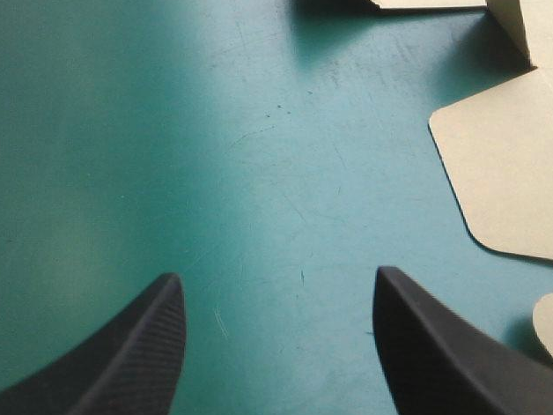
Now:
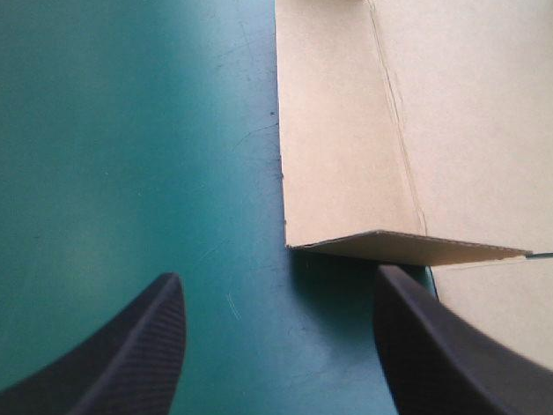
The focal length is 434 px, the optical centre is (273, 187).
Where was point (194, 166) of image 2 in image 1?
[183, 169]
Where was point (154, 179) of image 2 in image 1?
[139, 181]
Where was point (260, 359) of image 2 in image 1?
[248, 382]
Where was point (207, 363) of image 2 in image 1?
[190, 385]
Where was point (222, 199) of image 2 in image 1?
[212, 204]
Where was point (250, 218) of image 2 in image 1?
[242, 225]
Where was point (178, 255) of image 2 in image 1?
[162, 264]
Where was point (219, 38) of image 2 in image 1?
[214, 37]
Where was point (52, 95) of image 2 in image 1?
[34, 91]
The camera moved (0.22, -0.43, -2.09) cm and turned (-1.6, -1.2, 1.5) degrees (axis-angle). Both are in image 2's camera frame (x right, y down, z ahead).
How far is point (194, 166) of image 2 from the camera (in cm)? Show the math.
Match in image 1: (183, 169)
Lens distortion: small
With the camera's turn undone = (183, 169) rotated by (1.6, 1.2, -1.5) degrees = (192, 159)
Parallax in y = 159 - 166 = -7 px, too small to triangulate
Depth ≈ 33.5 cm
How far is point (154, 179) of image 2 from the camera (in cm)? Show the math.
Match in image 1: (139, 181)
Lens distortion: small
With the camera's turn undone = (139, 181) rotated by (1.6, 1.2, -1.5) degrees = (149, 172)
Parallax in y = 172 - 179 = -7 px, too small to triangulate
Depth ≈ 33.0 cm
